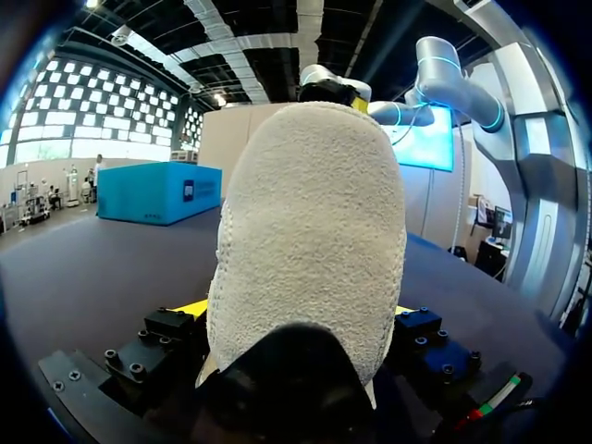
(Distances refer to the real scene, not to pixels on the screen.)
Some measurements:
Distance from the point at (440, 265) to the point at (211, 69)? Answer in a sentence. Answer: The estimated distance from the point at (440, 265) to the point at (211, 69) is 5.889m.
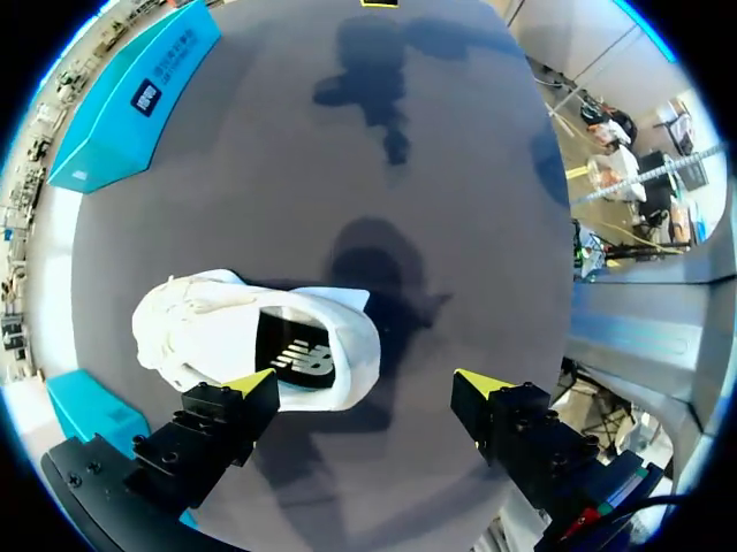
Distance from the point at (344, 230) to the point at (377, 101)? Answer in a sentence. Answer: The estimated distance from the point at (344, 230) to the point at (377, 101) is 0.176m.
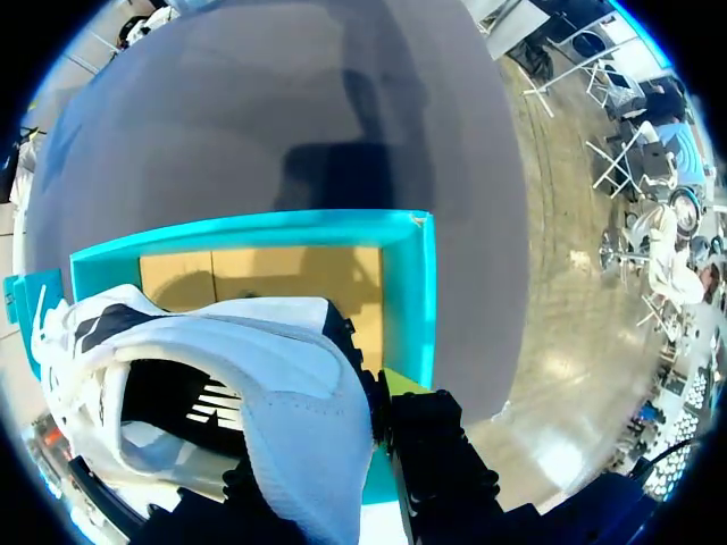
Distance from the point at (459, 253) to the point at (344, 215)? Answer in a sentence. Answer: The estimated distance from the point at (459, 253) to the point at (344, 215) is 0.208m.
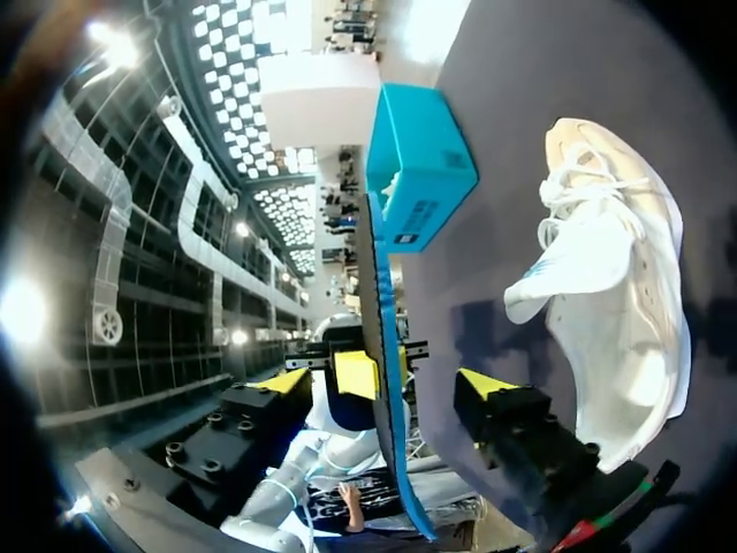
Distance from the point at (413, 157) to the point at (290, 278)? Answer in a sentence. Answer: The estimated distance from the point at (413, 157) to the point at (290, 278) is 8.443m.
